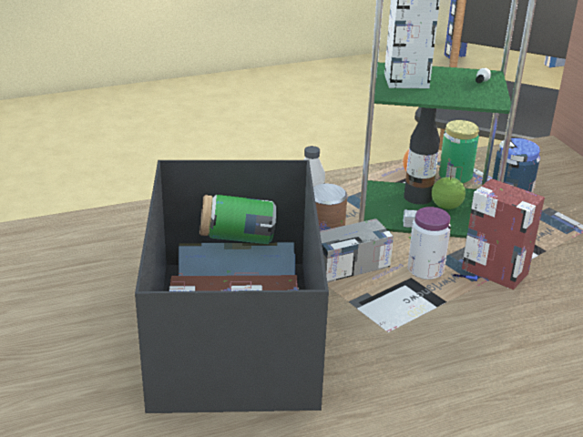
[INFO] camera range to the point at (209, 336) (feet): 3.9
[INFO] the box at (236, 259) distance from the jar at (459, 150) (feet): 2.0
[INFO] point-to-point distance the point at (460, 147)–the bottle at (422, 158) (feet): 0.5
